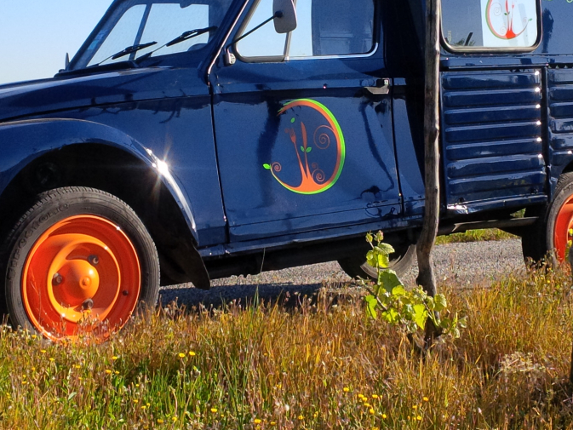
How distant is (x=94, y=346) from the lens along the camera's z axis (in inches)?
149

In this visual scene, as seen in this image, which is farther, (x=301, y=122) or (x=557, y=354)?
(x=301, y=122)

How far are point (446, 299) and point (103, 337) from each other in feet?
5.43

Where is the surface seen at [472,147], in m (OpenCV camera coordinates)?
(1.27, -0.46, 5.90)

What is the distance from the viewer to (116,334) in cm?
402

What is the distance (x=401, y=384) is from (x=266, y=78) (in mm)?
2245

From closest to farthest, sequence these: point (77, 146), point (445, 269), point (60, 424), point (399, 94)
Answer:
point (60, 424)
point (77, 146)
point (399, 94)
point (445, 269)

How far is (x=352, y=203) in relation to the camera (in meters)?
5.30

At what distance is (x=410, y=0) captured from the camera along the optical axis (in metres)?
5.60

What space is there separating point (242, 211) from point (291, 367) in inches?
57.0

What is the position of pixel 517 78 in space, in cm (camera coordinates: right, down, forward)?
(165, -98, 616)

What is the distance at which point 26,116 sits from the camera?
4.34m

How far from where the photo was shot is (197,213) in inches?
185

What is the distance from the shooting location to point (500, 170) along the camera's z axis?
20.0 ft

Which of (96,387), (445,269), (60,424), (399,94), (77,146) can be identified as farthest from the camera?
(445,269)

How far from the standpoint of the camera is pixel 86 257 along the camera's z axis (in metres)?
4.44

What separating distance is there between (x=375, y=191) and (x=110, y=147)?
1747 millimetres

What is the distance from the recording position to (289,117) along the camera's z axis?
198 inches

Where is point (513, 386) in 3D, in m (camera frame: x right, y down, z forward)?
(0.91, 0.68, 3.51)

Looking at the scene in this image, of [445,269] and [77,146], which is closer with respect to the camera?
[77,146]

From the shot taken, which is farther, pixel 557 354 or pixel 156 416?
pixel 557 354

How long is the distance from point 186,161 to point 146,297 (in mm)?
760

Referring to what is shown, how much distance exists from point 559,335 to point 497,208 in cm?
212
